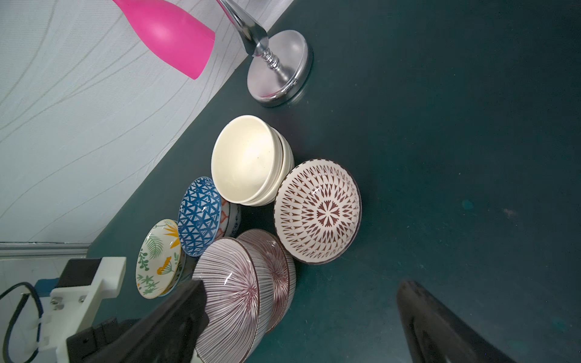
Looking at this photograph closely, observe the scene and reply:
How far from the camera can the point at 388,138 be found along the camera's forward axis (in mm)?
276

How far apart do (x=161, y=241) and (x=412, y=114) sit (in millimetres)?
490

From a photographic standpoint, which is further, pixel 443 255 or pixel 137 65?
pixel 137 65

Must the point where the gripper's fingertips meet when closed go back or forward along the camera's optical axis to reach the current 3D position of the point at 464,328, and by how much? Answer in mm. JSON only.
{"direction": "back", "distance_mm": 29}

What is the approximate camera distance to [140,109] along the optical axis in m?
0.517

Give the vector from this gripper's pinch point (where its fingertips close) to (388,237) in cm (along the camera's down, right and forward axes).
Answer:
(1.6, 11.4, 15.0)

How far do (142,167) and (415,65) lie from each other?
730 mm

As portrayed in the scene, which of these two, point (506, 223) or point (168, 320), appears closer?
point (168, 320)

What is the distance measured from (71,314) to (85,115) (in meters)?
0.484

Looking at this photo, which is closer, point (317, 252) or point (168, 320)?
point (168, 320)

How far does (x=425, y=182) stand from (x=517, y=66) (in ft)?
0.506

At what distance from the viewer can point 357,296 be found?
0.805ft

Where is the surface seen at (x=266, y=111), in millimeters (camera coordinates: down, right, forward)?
(-128, -55, 416)

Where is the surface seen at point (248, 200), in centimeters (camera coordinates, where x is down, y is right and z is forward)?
(2.8, -6.2, 28.0)

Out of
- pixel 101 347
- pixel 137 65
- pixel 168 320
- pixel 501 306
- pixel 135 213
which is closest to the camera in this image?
pixel 168 320

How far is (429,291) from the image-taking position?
213mm

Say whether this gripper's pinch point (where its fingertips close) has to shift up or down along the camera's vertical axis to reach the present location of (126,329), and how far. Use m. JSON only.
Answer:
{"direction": "down", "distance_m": 0.074}

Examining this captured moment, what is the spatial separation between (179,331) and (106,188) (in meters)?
0.763

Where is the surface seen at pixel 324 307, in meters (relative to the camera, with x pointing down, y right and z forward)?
(0.154, 0.041, 0.261)

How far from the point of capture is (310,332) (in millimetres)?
262

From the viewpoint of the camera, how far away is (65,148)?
503 mm

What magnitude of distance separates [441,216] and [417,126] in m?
0.109

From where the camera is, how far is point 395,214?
248 millimetres

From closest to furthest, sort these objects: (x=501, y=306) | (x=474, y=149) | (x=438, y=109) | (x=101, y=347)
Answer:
(x=101, y=347), (x=501, y=306), (x=474, y=149), (x=438, y=109)

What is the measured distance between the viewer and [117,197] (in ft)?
2.173

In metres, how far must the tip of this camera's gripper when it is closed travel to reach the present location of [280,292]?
0.164

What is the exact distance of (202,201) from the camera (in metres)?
0.367
